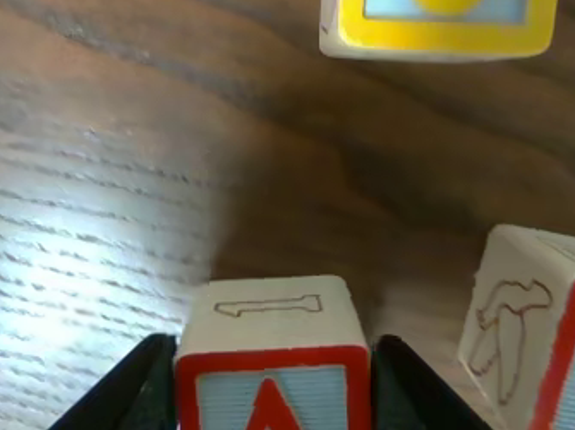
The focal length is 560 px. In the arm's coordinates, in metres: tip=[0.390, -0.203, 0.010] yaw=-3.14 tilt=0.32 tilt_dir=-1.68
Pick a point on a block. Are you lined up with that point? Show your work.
Block: at (273, 388)
Where the gripper would land: (263, 363)
Gap right in the image: about 0.002 m
Gap up in the image: about 0.003 m
Image right, in the arm's axes = (cos(yaw), sin(yaw)) = (cos(-3.14), sin(-3.14)) = (-1.000, -0.002)
Image up, in the arm's axes = (-sin(yaw), cos(yaw)) = (0.002, -1.000)
Move = gap right * image right + gap up * image up = 0.002 * (-1.000, -0.002) + 0.003 * (0.002, -1.000) = (-0.002, -0.003) m
New position = tip + move = (0.390, -0.203) + (-0.002, -0.003) = (0.388, -0.206) m
Length of the move = sqrt((-0.002)^2 + (-0.003)^2) = 0.004 m
Lined up (within 0.02 m)? 0.004 < 0.02, so yes
